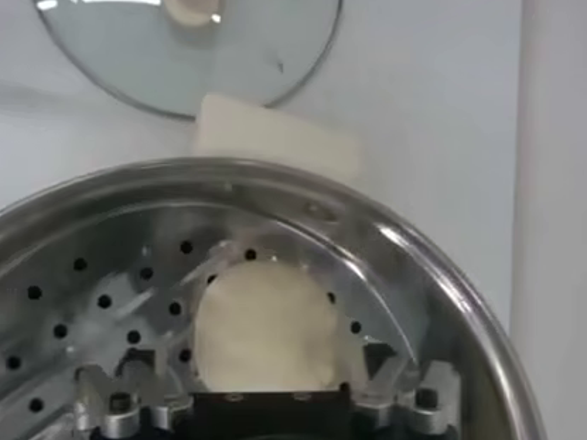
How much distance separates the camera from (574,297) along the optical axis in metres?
0.507

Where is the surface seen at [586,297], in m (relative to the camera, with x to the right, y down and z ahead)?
(0.298, 0.081, 0.512)

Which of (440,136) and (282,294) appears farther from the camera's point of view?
(440,136)

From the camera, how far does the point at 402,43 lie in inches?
19.03

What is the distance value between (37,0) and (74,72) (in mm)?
66

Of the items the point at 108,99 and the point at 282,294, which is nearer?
the point at 282,294

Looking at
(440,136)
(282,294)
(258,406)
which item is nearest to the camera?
(258,406)

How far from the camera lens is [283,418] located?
0.150 meters

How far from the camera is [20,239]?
19.7 centimetres

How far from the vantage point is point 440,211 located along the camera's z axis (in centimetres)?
47.6

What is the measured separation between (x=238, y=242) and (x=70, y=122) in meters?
0.206

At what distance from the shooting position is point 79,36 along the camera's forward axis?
373 millimetres

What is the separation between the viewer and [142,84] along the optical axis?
38.6cm

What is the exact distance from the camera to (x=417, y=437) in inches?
5.84

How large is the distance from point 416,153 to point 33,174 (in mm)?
349

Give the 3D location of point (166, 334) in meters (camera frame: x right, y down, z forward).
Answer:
(-0.069, 0.062, 0.244)

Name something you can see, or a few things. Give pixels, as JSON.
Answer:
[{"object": "baozi", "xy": [268, 327]}]

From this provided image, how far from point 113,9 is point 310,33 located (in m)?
0.178
